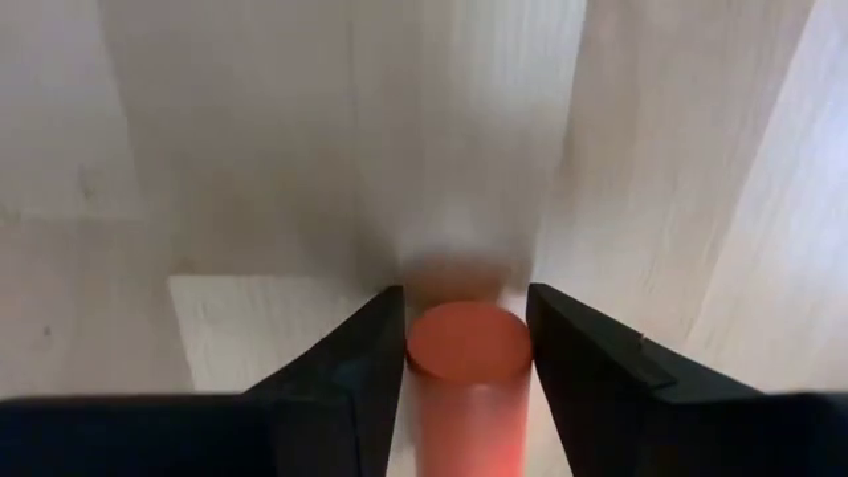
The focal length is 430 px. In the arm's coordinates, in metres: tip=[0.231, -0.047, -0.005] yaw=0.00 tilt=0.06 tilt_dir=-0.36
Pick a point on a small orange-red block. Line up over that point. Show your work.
Small orange-red block: pixel (467, 347)
Going straight down, the gripper lands at: (463, 312)
Gap right in the image: about -0.002 m
Gap up in the image: about 0.000 m
Image right, in the arm's axes = (cos(yaw), sin(yaw)) = (cos(0.00), sin(0.00)) = (1.000, 0.000)
Image up, in the arm's axes = (-sin(yaw), cos(yaw)) = (0.000, 1.000)
Move = gap right * image right + gap up * image up = -0.002 * (1.000, 0.000) + 0.000 * (0.000, 1.000) = (-0.002, 0.000) m
Target = tip + move = (0.231, -0.047) + (-0.002, 0.000) = (0.229, -0.047) m
Length of the move = sqrt((-0.002)^2 + 0.000^2) = 0.002 m
Lined up before moving (within 0.02 m)? 0.002 < 0.02, so yes
